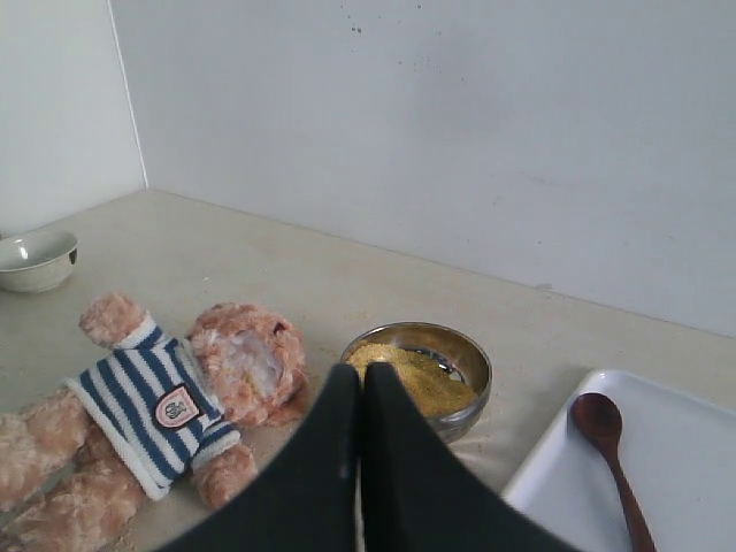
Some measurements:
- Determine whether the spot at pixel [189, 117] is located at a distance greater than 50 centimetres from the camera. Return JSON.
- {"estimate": true}
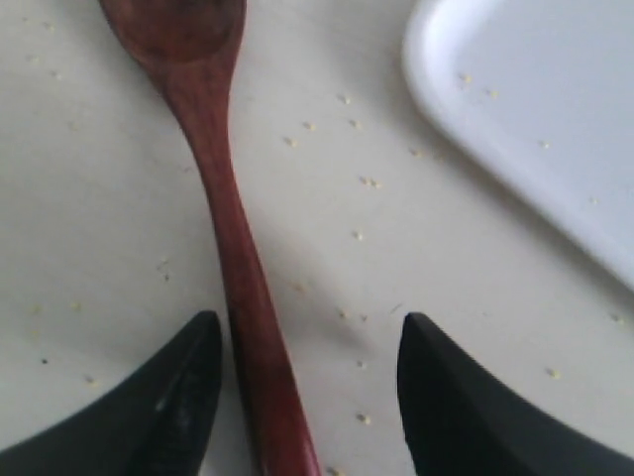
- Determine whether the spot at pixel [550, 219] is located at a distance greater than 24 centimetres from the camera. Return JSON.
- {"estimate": false}
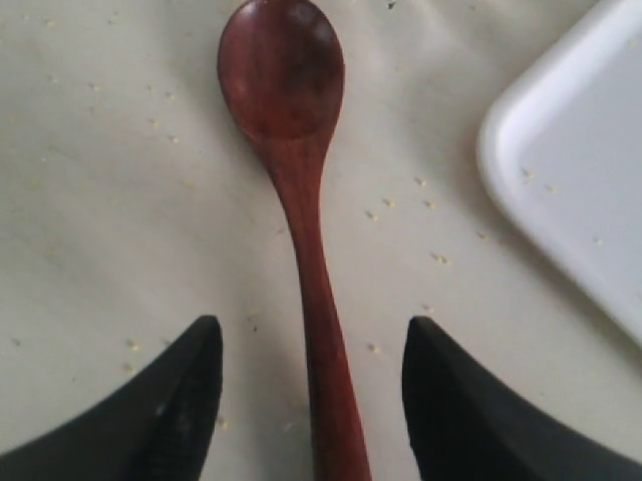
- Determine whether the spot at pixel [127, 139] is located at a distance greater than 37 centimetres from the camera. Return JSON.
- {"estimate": false}
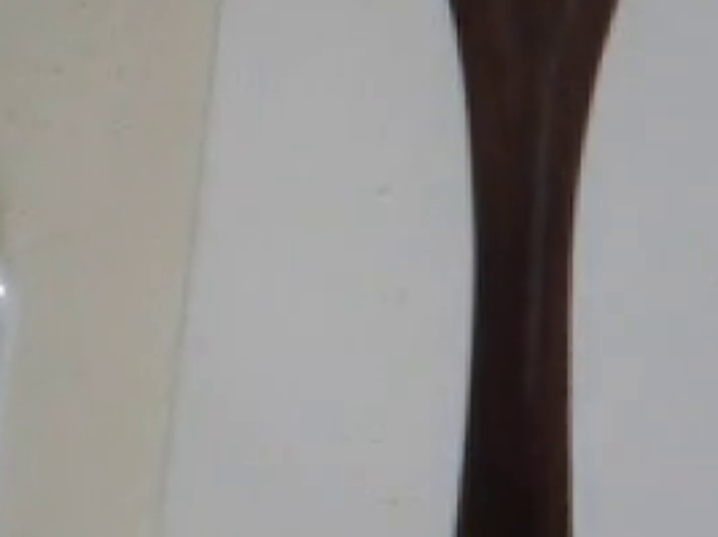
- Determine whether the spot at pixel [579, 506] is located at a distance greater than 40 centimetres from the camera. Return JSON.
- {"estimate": true}
